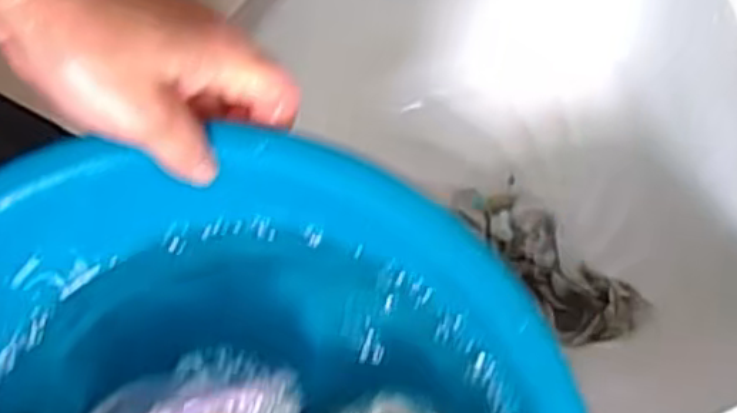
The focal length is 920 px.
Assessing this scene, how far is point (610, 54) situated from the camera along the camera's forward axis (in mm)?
743

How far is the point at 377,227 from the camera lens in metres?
0.414

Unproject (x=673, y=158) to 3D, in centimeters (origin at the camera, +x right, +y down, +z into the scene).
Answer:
(26.3, -4.1, 76.5)

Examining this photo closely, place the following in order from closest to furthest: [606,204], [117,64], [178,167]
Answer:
[117,64]
[178,167]
[606,204]

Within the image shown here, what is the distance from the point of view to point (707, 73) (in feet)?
2.332

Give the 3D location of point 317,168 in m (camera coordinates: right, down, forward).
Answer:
(-0.021, -0.016, 0.394)

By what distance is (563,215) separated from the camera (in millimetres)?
824

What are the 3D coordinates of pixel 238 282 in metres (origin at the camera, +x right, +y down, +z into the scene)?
(-0.068, 0.041, 0.503)

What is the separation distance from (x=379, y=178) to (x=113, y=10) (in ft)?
0.398

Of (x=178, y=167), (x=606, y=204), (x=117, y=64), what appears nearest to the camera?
(x=117, y=64)

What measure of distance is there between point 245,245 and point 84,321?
0.319ft

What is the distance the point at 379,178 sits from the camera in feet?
1.266

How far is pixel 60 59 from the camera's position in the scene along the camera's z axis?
341 millimetres

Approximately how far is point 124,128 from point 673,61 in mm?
505

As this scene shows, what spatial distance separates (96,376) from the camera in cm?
50.6

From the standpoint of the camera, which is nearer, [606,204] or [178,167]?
[178,167]

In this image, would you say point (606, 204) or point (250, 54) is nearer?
point (250, 54)

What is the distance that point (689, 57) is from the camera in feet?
2.340

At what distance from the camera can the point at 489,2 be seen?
28.51 inches

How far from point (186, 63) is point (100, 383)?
0.732ft

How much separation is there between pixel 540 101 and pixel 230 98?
17.40 inches

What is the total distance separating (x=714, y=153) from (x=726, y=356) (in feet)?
0.555
